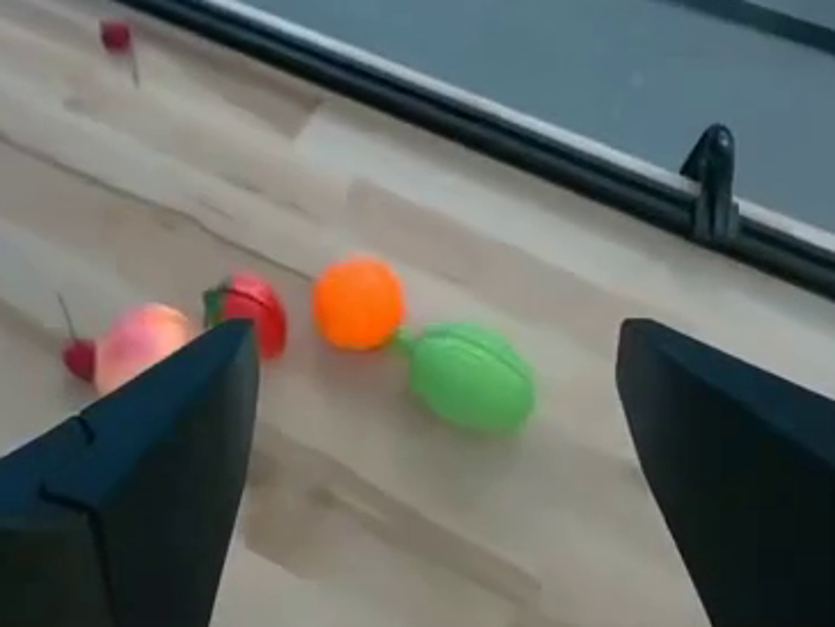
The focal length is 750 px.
<question>After going 78 cm forward, am I still short of the dark frame rail seen at [415, 104]? Answer yes or no.</question>
<answer>no</answer>
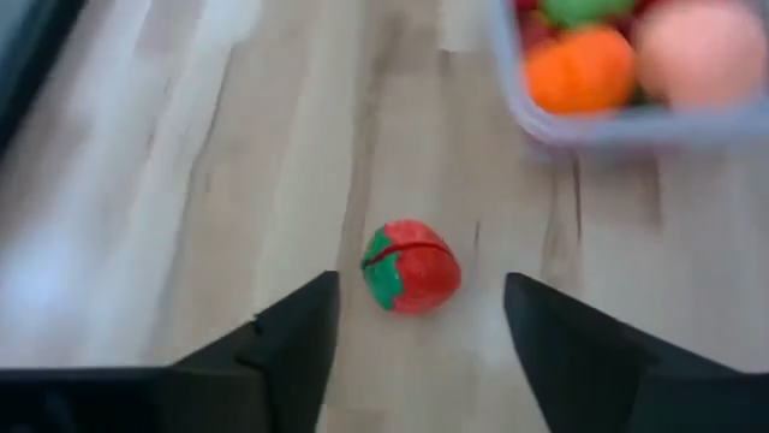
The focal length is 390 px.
<question>After going 12 cm forward, am I still short of the glossy red strawberry seen at [410, 265]? Answer yes or no.</question>
<answer>no</answer>
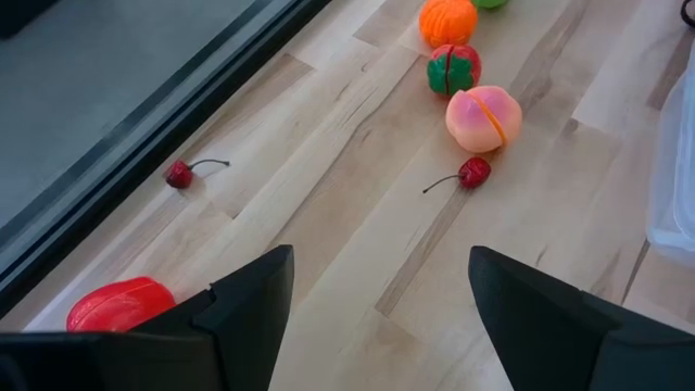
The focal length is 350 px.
<question>After going 6 cm forward, am I still short of the red lumpy toy seen at [121, 304]? Answer yes or no.</question>
<answer>yes</answer>
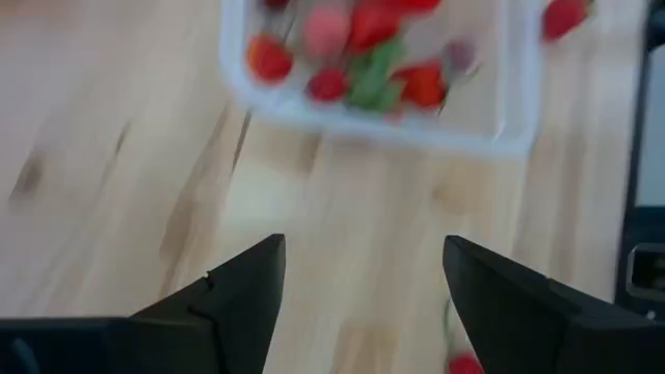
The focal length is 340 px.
<question>After going 9.1 cm forward, am I still short of the box seen at [499, 104]? Answer yes or no.</question>
<answer>yes</answer>
